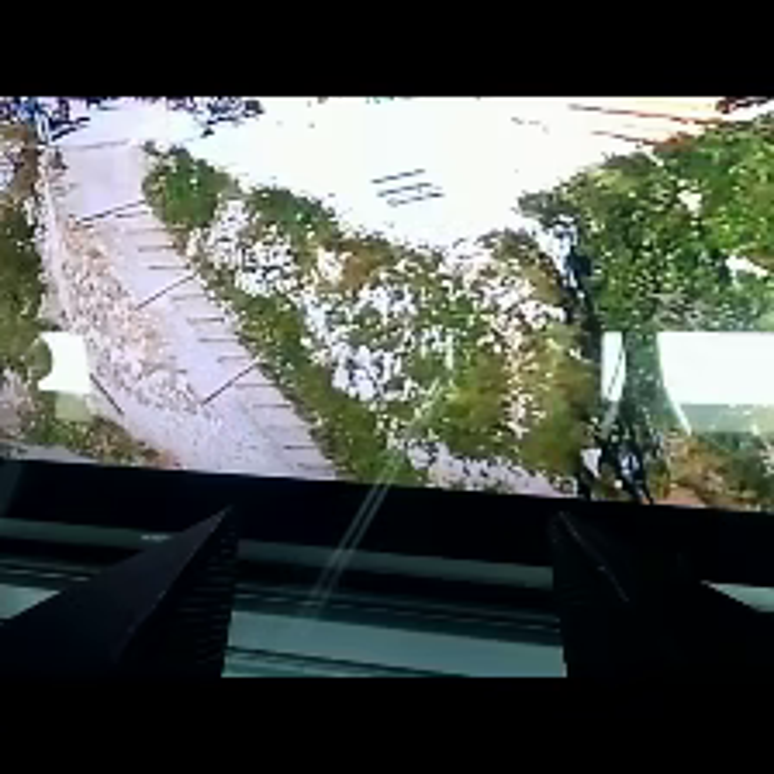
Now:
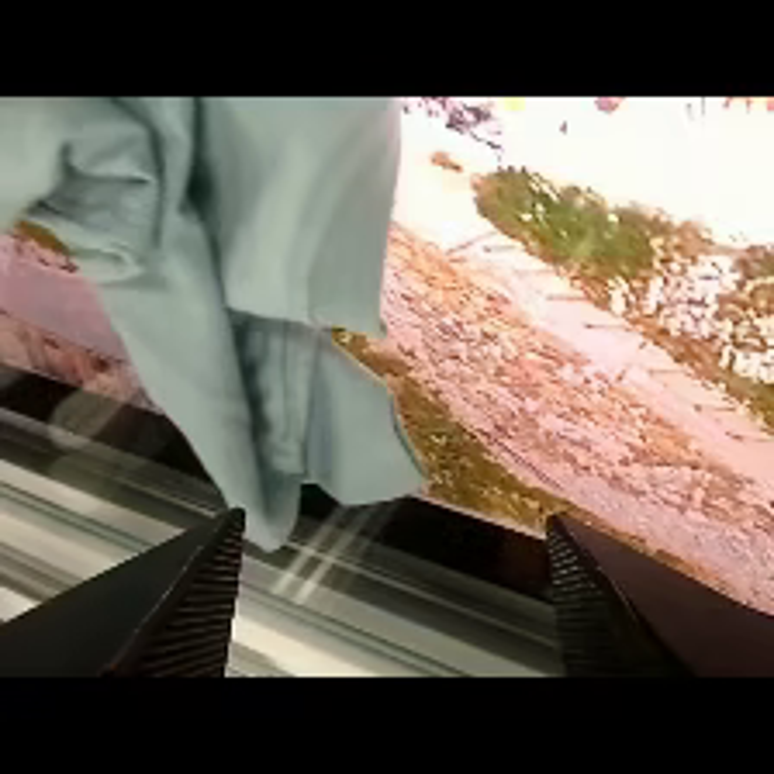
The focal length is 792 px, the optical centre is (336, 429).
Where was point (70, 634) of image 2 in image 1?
on the gripper
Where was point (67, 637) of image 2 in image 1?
on the gripper
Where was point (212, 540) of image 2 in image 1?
on the gripper
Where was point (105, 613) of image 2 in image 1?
on the gripper
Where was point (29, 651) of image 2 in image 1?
on the gripper
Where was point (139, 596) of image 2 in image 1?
on the gripper
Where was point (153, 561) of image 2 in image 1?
on the gripper
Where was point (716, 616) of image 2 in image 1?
on the gripper
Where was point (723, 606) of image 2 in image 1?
on the gripper
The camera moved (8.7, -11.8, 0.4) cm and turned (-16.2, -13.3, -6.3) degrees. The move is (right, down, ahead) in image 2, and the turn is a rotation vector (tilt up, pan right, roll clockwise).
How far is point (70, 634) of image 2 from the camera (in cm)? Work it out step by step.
In image 1: it moves with the camera, so can't triangulate
Depth by eye ≈ 11.3 cm
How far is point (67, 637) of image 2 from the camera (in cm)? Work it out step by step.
In image 1: it moves with the camera, so can't triangulate
Depth by eye ≈ 11.2 cm
